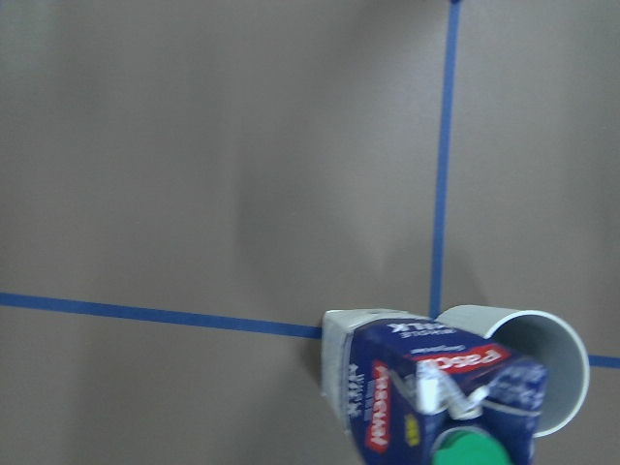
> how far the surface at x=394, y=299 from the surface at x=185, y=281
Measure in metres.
~0.178 metres
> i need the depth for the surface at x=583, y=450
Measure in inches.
~15.8 inches
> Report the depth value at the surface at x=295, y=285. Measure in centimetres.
~38.2 centimetres
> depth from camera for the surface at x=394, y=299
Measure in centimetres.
~39.2 centimetres
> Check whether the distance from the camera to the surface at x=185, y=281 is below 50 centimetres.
yes
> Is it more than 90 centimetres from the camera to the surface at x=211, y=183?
no
